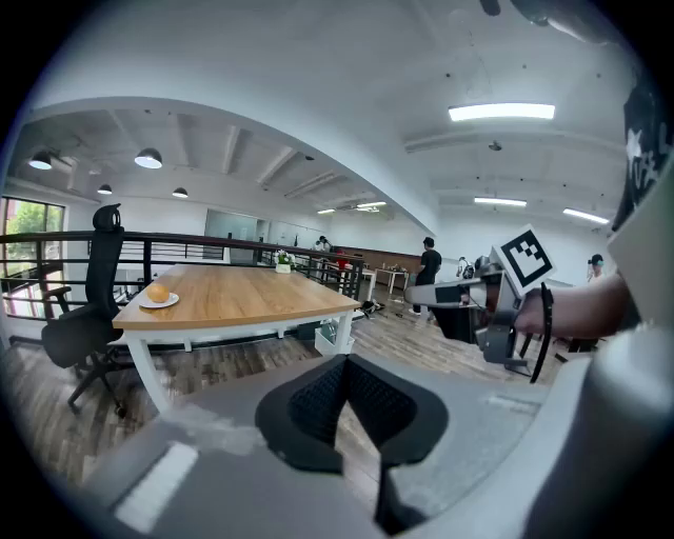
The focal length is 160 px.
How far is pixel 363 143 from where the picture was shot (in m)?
2.015

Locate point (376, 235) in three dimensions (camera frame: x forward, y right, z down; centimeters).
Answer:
(615.1, 145.2, -144.9)

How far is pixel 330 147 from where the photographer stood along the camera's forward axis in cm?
166.6

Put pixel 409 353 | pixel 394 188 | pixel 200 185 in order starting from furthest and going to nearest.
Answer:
1. pixel 200 185
2. pixel 394 188
3. pixel 409 353

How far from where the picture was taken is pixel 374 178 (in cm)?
229.0

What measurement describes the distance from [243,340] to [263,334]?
0.218 m

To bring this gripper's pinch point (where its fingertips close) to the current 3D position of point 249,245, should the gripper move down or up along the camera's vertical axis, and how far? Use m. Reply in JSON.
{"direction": "up", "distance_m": 0.286}

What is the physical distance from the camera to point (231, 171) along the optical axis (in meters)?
4.542

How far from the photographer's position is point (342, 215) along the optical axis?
22.959 ft

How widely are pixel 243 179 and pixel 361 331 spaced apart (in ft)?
21.547

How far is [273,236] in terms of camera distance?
20.568 feet

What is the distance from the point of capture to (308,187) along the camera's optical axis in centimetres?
519.6

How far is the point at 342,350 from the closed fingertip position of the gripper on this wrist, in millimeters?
884

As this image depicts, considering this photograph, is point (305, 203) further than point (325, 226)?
No

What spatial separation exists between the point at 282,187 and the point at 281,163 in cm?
209.1

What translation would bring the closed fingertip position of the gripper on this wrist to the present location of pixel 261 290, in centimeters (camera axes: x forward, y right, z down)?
(65.7, -41.0, 4.2)

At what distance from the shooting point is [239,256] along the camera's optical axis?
5461 mm

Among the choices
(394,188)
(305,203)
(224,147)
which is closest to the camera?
(394,188)

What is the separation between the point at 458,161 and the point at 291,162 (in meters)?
4.277

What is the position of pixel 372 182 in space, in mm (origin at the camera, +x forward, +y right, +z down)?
(2273, 504, -1395)

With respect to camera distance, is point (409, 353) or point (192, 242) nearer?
point (192, 242)

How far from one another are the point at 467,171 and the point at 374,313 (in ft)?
12.497

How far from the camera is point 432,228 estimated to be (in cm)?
417.8

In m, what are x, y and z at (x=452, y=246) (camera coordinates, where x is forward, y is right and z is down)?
(4.323, 3.490, -0.772)

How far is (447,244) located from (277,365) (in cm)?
533.9

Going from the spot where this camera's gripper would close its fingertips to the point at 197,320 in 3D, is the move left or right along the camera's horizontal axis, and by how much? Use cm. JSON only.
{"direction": "left", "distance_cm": 42.9}
